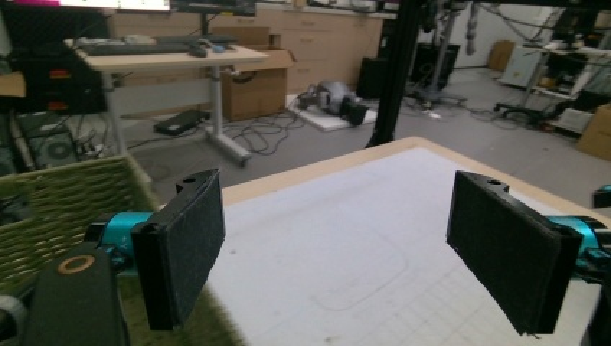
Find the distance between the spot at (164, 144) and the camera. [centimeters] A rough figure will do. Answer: It's roughly 202 cm from the lens.
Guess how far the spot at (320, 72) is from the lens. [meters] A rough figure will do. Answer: Looks like 3.23 m.
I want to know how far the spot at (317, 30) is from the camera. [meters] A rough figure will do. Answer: It's 3.00 m away.
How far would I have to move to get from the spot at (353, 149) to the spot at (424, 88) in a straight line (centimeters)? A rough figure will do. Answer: Roughly 207 cm in a straight line.
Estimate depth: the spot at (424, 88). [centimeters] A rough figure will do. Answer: 377 cm.
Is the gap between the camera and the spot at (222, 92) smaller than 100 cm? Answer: No.
